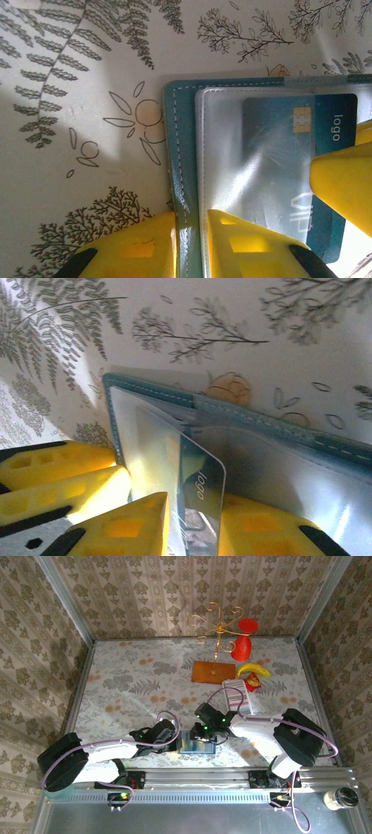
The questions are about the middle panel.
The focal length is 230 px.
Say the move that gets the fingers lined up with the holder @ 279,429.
right by 1.2 in / up by 1.4 in

